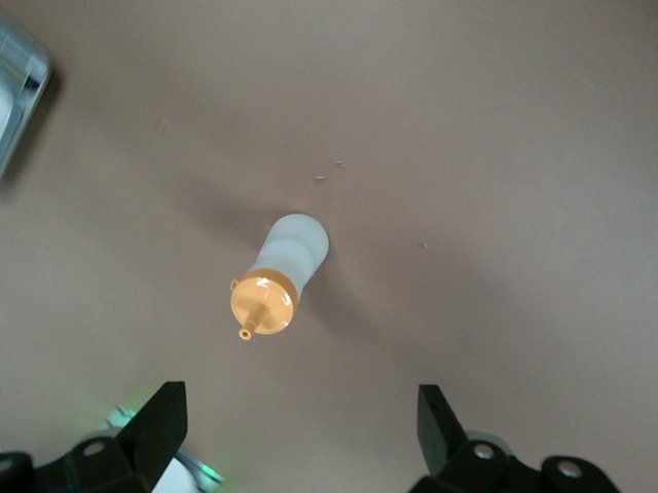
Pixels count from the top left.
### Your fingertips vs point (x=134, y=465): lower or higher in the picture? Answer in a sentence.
The fingertips are higher in the picture.

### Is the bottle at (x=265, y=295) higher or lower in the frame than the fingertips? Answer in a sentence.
The bottle at (x=265, y=295) is higher in the frame.

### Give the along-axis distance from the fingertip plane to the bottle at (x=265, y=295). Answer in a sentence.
The gripper's remaining advance to be level with the bottle at (x=265, y=295) is 0.167 m.

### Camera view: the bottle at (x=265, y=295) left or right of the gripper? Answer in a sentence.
From the hand's current position, the bottle at (x=265, y=295) is to the left.

